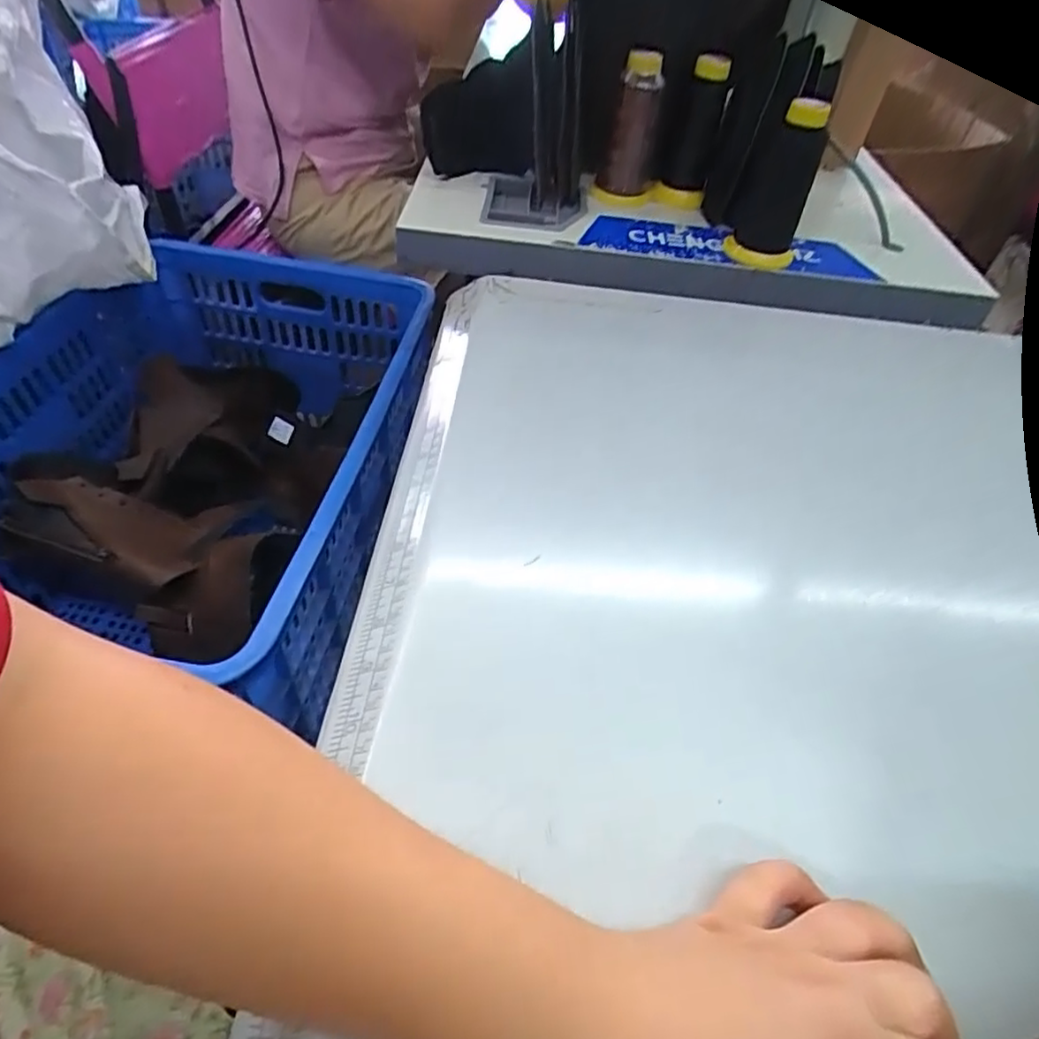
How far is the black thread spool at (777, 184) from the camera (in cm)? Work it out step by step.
Edge pixels: (803, 97), (753, 268)
Real size ≈ 15.7 cm
Size in pixels = √((803 - 753)² + (268 - 97)²) = 178 px
Focal length ≈ 640 px
Distance = focal length × real size / size in pixels = 640 × 15.7 / 178 = 56.4 cm
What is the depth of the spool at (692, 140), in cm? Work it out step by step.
Edge pixels: (714, 53), (675, 206)
Real size ≈ 15.5 cm
Size in pixels = √((714 - 675)² + (206 - 53)²) = 158 px
Distance = focal length × real size / size in pixels = 640 × 15.5 / 158 = 62.8 cm
